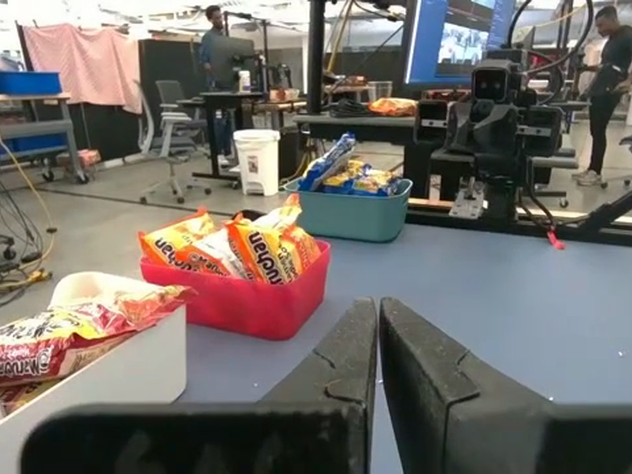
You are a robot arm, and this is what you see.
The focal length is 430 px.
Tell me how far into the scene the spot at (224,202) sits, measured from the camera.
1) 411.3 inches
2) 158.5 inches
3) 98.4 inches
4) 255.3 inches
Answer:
2
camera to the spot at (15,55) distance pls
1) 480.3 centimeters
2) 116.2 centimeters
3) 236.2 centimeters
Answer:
1
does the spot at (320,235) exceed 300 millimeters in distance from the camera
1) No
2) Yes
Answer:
2
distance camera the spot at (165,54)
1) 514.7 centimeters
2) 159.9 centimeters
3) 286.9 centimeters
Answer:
1
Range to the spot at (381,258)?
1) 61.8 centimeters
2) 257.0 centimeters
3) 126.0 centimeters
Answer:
1
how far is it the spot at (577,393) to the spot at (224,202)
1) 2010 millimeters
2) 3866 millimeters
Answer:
2
